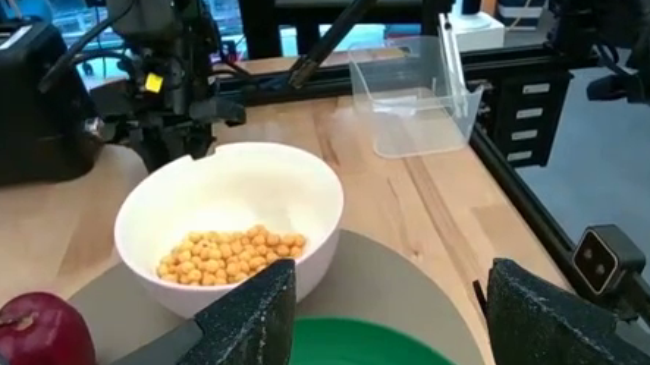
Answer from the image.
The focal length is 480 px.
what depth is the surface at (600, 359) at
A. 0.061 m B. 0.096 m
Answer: A
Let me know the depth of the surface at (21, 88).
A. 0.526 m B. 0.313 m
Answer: A
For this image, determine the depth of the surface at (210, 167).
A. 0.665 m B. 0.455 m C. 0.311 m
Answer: B
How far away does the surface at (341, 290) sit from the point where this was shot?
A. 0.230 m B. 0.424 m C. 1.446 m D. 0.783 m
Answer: B
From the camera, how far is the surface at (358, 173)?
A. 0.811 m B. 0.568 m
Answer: B
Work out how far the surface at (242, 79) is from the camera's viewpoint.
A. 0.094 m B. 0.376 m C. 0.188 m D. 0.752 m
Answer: D
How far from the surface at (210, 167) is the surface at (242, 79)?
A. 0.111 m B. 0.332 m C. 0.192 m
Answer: B
